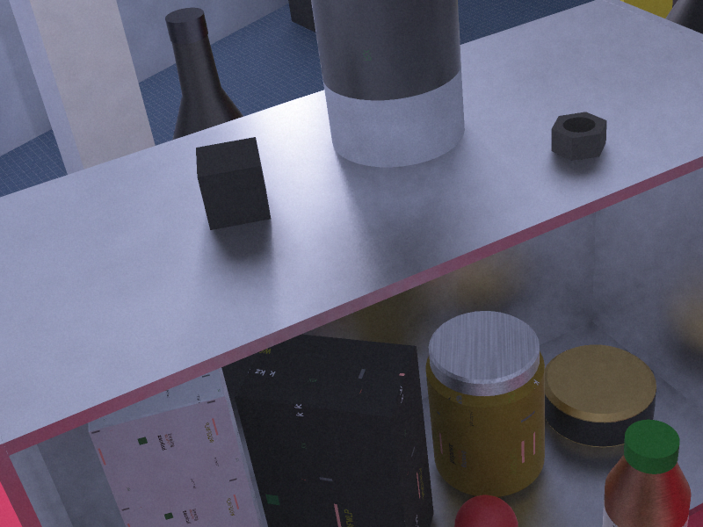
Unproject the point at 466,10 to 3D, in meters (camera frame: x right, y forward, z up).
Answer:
(0.456, 3.819, 1.007)

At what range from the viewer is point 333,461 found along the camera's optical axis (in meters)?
0.589

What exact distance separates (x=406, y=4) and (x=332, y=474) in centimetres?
29.0

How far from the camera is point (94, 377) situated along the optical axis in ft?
1.334

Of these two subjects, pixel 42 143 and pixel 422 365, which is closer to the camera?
pixel 422 365

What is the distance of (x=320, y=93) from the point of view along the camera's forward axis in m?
0.604

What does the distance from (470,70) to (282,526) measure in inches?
12.76

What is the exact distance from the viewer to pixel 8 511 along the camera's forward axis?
0.750 m

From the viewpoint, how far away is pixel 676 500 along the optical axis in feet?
1.809

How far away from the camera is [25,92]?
10.691 ft

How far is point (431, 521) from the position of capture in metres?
0.683

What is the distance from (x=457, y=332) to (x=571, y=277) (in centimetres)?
17.2

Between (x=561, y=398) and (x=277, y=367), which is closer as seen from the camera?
(x=277, y=367)

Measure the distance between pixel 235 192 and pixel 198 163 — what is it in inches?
0.96

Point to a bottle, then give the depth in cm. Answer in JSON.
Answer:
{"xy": [648, 480], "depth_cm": 54.7}

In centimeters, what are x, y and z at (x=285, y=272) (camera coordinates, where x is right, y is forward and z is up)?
(-3.1, 45.2, -0.4)

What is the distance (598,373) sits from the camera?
73.7 cm

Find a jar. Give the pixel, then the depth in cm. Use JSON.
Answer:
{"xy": [487, 403], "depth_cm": 63.7}

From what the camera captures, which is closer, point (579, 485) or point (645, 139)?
point (645, 139)
